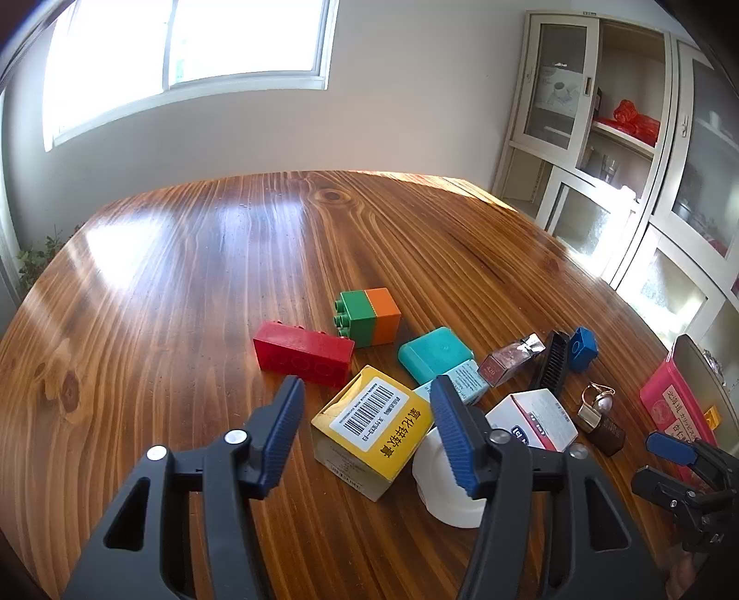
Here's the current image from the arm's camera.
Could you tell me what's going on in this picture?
A robot's grippers reach toward a cluster of small boxes, toy bricks and other little items on a shiny wooden table, with a window and a glass-doored cabinet behind.

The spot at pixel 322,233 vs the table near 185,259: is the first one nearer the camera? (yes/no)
No

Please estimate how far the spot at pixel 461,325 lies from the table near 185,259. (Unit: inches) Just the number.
12.1

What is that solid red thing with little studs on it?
It's a red toy building brick.

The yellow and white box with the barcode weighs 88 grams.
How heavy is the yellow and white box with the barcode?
88 grams

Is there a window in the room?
Yes, there is a bright window on the back wall.

